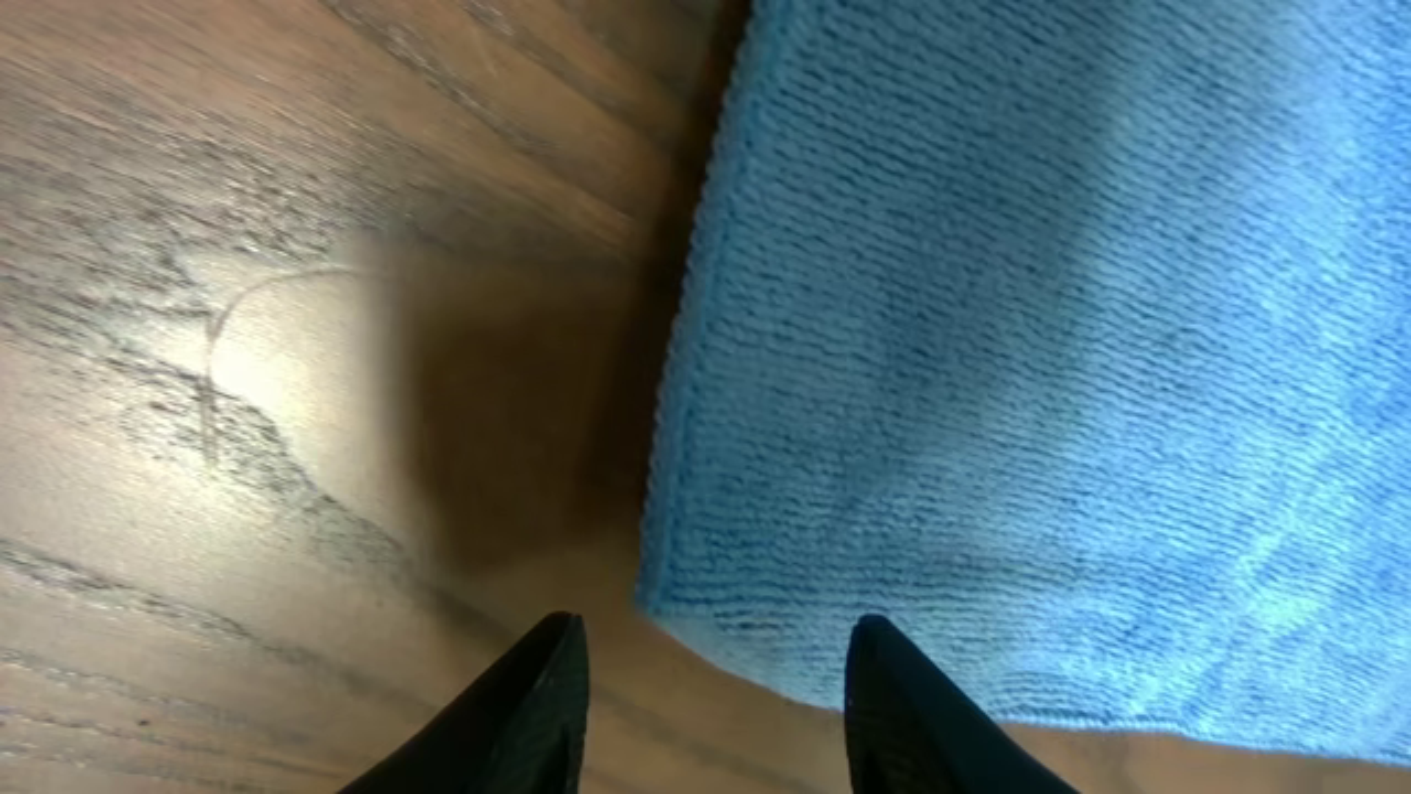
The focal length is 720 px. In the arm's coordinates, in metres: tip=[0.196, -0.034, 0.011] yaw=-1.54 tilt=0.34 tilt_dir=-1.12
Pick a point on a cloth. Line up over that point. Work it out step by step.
Cloth: at (1037, 417)
Where the gripper would land: (676, 592)
Offset right in the picture ≈ 0.066 m
Offset up in the picture ≈ 0.020 m
Picture right, in the arm's axes = (cos(yaw), sin(yaw)) = (cos(-1.54), sin(-1.54)) = (0.031, -1.000)
Picture up, in the arm's axes = (-sin(yaw), cos(yaw)) = (1.000, 0.031)
Move = offset right × picture right + offset up × picture up = 0.066 × (0.031, -1.000) + 0.020 × (1.000, 0.031) = (0.022, -0.065) m
Goal = tip + move = (0.196, -0.034) + (0.022, -0.065) = (0.218, -0.099) m
Length of the move = √(0.022² + (-0.065)²) = 0.069 m
Lined up already (within 0.02 m)? 0.069 ≥ 0.02, so no
